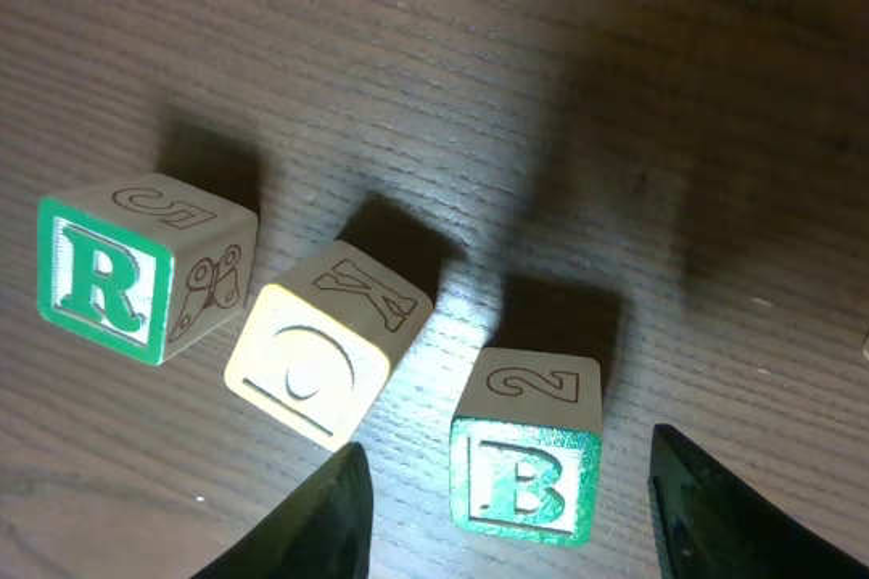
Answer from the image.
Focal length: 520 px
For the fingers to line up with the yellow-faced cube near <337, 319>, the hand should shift 31 mm left.
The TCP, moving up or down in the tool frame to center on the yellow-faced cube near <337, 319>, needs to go 23 mm up.
